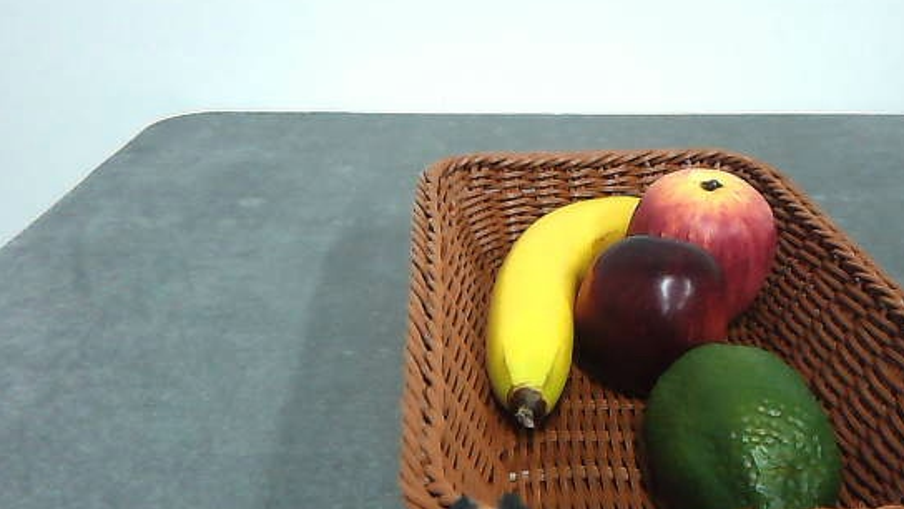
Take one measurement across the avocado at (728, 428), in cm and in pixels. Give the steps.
Real span ≈ 6.1 cm
Edges: (641, 430), (831, 426)
Span in pixels = sqrt((831 - 641)^2 + (430 - 426)^2) = 190 px
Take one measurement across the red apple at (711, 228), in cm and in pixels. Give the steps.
Real span ≈ 6.6 cm
Edges: (660, 179), (763, 279)
Span in pixels = sqrt((763 - 660)^2 + (279 - 179)^2) = 144 px
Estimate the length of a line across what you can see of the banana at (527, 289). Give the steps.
Real span ≈ 3.8 cm
Edges: (497, 277), (574, 309)
Span in pixels = sqrt((574 - 497)^2 + (309 - 277)^2) = 83 px
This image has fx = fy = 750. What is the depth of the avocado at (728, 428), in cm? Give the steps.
Distance from the camera = focal length * real span / span in pixels = 750 * 6.1 / 190 = 24.1 cm
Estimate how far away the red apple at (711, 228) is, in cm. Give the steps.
Distance from the camera = focal length * real span / span in pixels = 750 * 6.6 / 144 = 34.4 cm
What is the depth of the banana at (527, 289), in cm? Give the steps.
Distance from the camera = focal length * real span / span in pixels = 750 * 3.8 / 83 = 34.3 cm
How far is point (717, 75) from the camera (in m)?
0.711
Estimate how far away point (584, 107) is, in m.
0.725
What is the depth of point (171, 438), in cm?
31.9
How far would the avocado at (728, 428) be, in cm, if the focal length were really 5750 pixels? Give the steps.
Distance from the camera = focal length * real span / span in pixels = 5750 * 6.1 / 190 = 184.6 cm
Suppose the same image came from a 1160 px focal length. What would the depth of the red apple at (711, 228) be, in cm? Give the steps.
Distance from the camera = focal length * real span / span in pixels = 1160 * 6.6 / 144 = 53.2 cm
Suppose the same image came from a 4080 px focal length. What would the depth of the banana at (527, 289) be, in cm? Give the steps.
Distance from the camera = focal length * real span / span in pixels = 4080 * 3.8 / 83 = 186.8 cm
